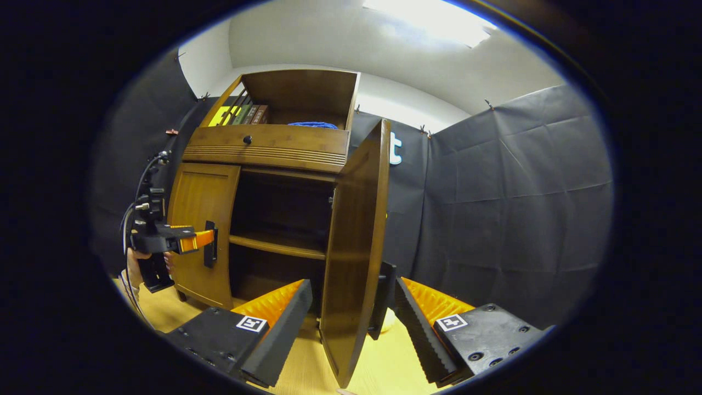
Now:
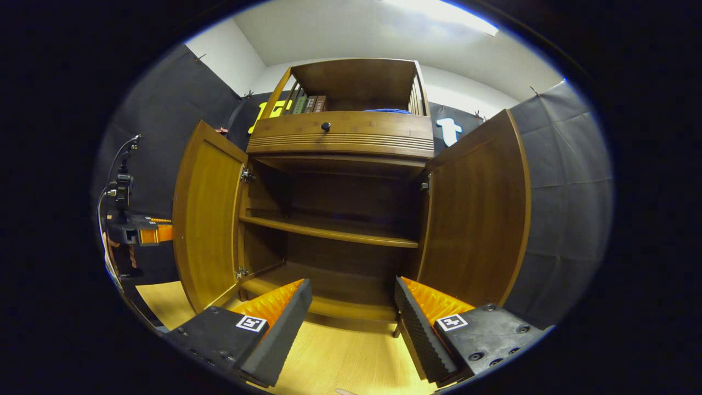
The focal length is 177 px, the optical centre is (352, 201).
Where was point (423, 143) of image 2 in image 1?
[334, 158]
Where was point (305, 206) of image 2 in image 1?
[235, 214]
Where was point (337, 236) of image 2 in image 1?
[252, 245]
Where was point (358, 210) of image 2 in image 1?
[285, 220]
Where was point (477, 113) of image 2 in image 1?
[422, 127]
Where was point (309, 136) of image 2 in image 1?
[232, 148]
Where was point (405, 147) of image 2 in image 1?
[315, 162]
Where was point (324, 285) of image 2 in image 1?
[254, 292]
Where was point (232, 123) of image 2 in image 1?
[183, 125]
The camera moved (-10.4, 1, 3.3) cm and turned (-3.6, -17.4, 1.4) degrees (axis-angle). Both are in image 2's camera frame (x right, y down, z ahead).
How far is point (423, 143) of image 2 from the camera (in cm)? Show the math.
In image 1: (334, 158)
Lens distortion: too large to triangulate
Estimated depth ≈ 44.3 cm
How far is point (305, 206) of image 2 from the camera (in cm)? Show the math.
In image 1: (235, 214)
Lens distortion: too large to triangulate
Estimated depth ≈ 93.7 cm
